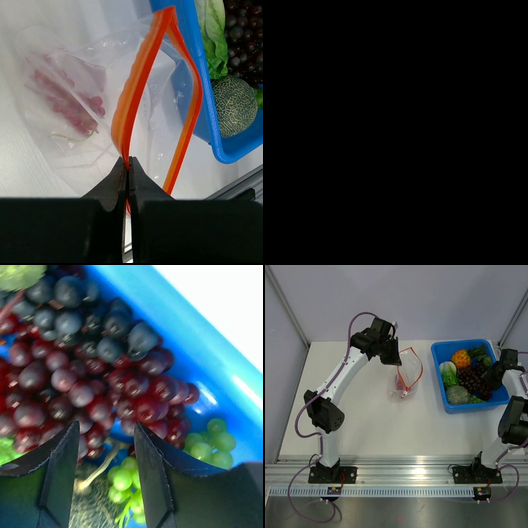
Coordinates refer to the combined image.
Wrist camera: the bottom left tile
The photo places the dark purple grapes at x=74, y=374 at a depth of 18.2 cm.
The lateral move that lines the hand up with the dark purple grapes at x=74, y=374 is 2.7 cm left.
